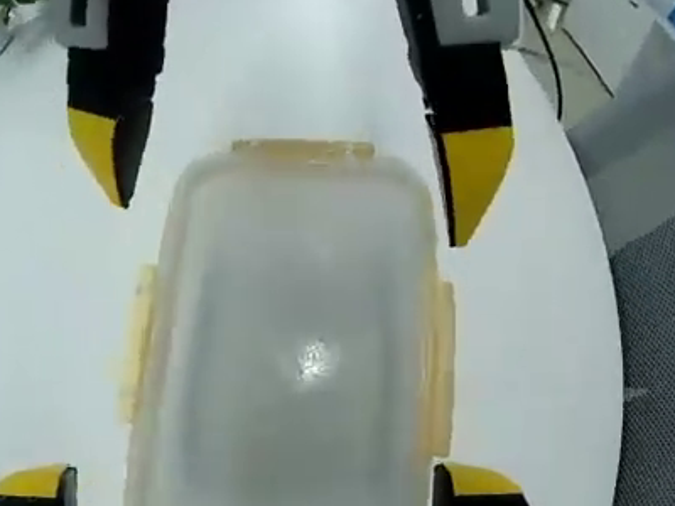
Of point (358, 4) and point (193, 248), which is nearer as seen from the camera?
point (193, 248)

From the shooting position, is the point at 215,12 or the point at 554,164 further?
the point at 215,12

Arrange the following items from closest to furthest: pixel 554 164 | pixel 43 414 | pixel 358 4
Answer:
pixel 43 414 → pixel 554 164 → pixel 358 4

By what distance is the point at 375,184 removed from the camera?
9.04 inches

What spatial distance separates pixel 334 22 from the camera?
313 millimetres

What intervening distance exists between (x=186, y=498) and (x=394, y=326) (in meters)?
0.149

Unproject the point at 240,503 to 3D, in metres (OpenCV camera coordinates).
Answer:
(-0.046, 0.129, 0.147)

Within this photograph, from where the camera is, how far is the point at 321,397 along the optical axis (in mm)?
174

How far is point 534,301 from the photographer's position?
205 millimetres

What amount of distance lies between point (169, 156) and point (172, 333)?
0.432 feet

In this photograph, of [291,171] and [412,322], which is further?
[291,171]

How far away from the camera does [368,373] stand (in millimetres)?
181

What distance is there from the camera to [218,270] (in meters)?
0.199

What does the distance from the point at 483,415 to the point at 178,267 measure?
0.199 metres

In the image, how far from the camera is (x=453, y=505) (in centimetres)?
7.7

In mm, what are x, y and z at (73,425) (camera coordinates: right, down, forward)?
(-157, 102, 153)

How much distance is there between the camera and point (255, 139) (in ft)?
0.790

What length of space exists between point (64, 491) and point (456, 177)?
13.6 cm

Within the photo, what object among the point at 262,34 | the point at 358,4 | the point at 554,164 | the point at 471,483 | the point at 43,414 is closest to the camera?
the point at 471,483

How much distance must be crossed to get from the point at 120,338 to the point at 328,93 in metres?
0.231

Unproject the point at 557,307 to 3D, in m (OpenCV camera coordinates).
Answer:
(0.150, 0.030, 0.205)

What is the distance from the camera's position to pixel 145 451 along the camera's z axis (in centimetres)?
15.3

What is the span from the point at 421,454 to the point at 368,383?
1.94 inches
